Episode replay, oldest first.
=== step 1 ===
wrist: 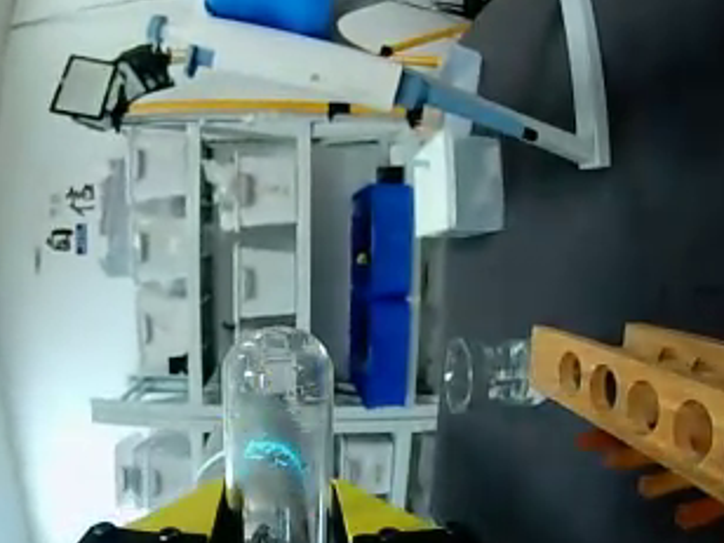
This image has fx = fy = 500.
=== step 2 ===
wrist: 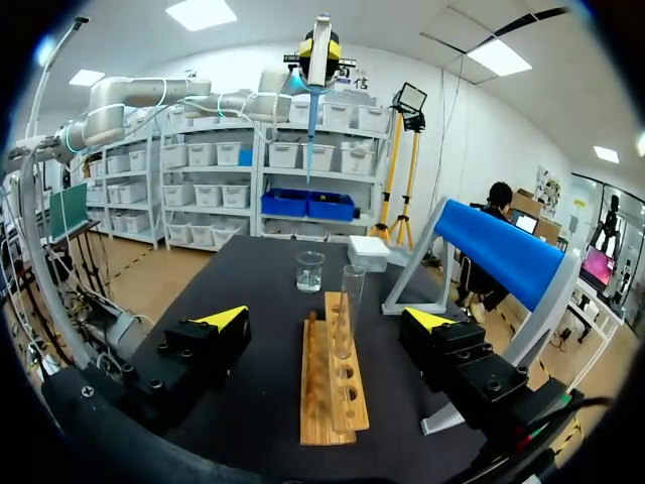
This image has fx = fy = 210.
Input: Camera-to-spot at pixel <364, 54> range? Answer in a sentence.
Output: I'd estimate 1.82m.
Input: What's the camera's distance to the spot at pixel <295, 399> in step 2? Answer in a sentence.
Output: The camera is 0.23m from the spot at pixel <295, 399> in step 2.
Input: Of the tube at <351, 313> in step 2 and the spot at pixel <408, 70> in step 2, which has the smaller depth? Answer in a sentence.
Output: The tube at <351, 313> in step 2 is in front.
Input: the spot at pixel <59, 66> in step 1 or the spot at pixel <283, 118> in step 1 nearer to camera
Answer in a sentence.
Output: The spot at pixel <283, 118> in step 1 is nearer the lens.
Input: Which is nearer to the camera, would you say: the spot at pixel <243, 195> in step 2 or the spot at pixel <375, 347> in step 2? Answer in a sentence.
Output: Pretty sure it's the spot at pixel <375, 347> in step 2.
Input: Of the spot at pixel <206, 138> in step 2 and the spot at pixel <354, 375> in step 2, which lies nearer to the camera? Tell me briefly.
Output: The spot at pixel <354, 375> in step 2.
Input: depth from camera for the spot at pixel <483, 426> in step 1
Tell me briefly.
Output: About 0.55m.
